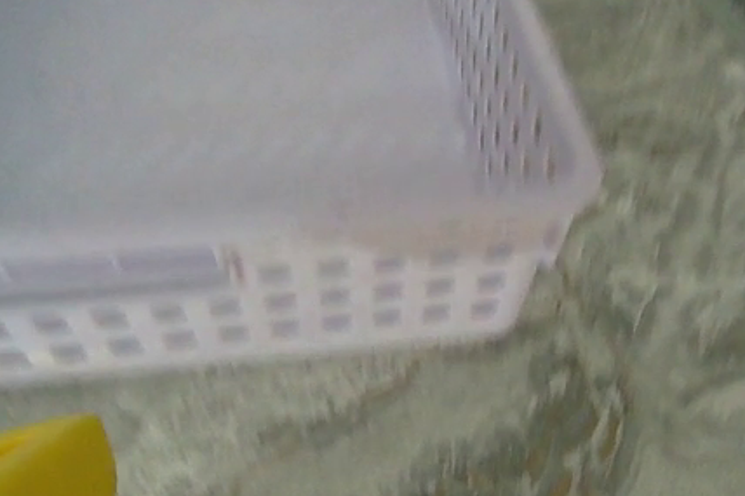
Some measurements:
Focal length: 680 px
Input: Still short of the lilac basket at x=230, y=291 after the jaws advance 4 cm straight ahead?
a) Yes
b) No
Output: a
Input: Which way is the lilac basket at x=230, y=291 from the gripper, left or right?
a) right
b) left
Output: b
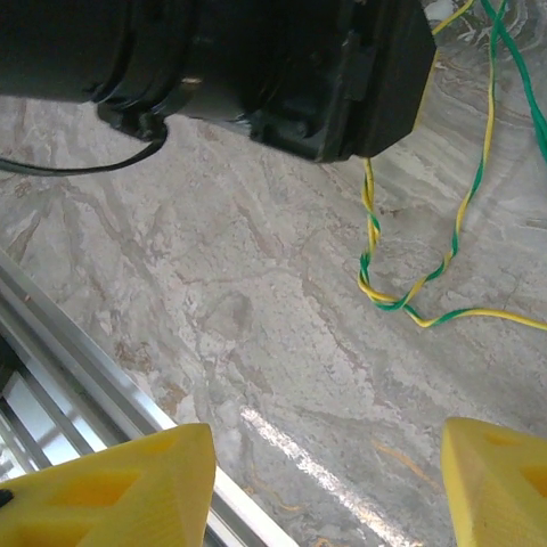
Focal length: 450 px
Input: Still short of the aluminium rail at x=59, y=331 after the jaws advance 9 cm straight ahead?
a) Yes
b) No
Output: a
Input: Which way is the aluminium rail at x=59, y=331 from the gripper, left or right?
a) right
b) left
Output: b
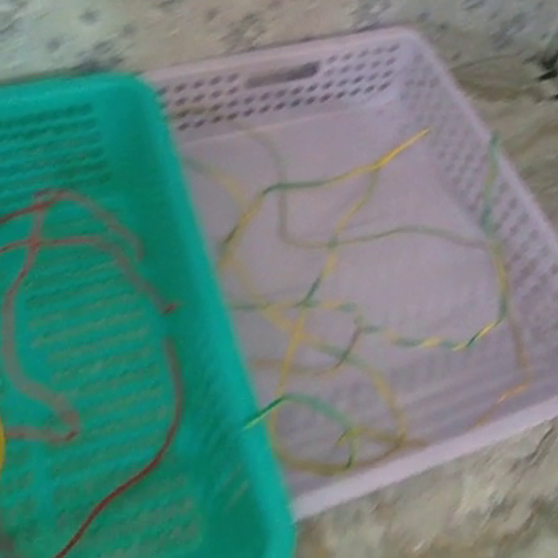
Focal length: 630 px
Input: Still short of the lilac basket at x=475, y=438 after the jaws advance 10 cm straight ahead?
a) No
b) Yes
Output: b
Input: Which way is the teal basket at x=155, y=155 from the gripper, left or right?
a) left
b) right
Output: a
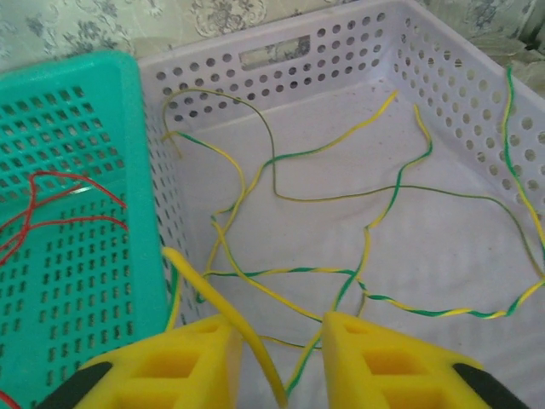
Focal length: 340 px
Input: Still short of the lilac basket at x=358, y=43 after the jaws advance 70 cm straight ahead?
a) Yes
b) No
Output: b
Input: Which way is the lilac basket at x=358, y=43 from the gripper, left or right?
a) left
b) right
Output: b
